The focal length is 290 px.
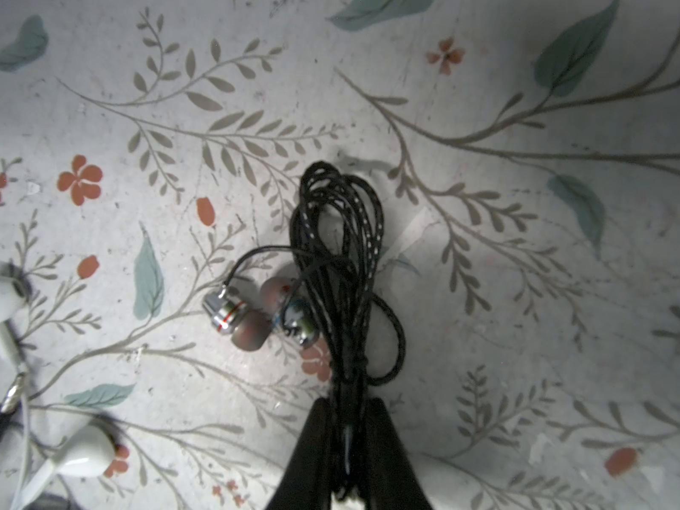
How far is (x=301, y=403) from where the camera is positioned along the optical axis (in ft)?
0.338

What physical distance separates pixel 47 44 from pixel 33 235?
0.213ft

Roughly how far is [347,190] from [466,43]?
58 mm

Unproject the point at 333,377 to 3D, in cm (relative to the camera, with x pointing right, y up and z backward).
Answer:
(-0.2, -3.5, -8.8)

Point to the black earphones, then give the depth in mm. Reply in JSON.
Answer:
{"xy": [344, 247], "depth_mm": 94}

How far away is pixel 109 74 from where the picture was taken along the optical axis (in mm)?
104

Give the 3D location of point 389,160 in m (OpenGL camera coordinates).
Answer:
(0.017, 0.030, -0.094)

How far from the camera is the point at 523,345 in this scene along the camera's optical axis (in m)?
0.092

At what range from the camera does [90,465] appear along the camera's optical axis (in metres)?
0.105

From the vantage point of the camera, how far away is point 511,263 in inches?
3.59

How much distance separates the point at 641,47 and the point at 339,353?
0.417 ft

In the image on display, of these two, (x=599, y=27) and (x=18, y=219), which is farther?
(x=18, y=219)

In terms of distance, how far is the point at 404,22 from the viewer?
3.57 inches

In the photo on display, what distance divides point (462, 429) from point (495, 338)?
0.031 metres

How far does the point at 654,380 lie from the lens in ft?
0.288

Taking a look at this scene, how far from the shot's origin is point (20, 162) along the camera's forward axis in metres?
0.111
